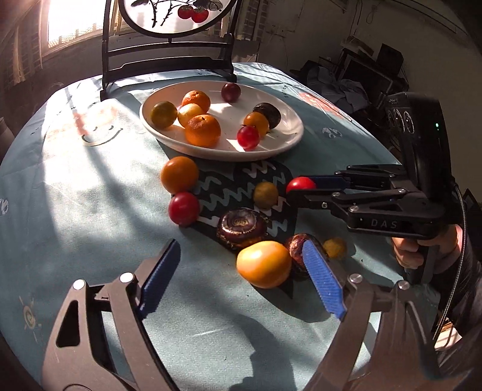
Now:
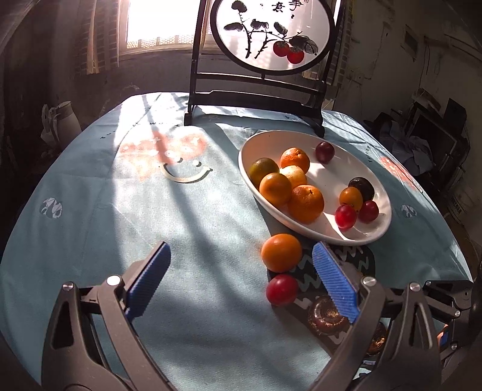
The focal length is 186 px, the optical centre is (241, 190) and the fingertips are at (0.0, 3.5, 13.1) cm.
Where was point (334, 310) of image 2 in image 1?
[243, 219]
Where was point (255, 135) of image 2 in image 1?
[159, 90]
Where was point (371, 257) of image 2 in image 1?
[287, 173]
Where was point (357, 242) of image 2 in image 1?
[260, 155]
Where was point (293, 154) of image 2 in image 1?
[191, 95]
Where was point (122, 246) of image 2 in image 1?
[53, 211]
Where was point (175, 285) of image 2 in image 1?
[93, 228]
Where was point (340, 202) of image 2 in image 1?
[242, 126]
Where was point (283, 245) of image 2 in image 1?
[176, 165]
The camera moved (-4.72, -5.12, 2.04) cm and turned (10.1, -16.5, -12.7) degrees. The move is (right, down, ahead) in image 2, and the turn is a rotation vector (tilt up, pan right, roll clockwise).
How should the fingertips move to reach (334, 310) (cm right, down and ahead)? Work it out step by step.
In image 1: (243, 219)
Lens distortion: too large to triangulate
Depth by eye ≈ 12.7 cm
Right of the camera ≈ 8.5 cm
Down from the camera ≈ 10.9 cm
Offset = (right, down, depth) - fingertips = (8.5, 10.9, 12.7) - (0.0, 3.5, 13.1) = (8.5, 7.4, -0.4) cm
If I closed now, would that point be between the fingertips? no
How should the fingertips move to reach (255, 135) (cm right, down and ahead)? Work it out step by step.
In image 1: (159, 90)
Lens distortion: too large to triangulate
Depth by eye ≈ 30.4 cm
Right of the camera ≈ 2.5 cm
Down from the camera ≈ -9.3 cm
Offset = (right, down, depth) - fingertips = (2.5, -9.3, 30.4) - (0.0, 3.5, 13.1) = (2.5, -12.8, 17.3) cm
If I closed now, would that point be between the fingertips? no
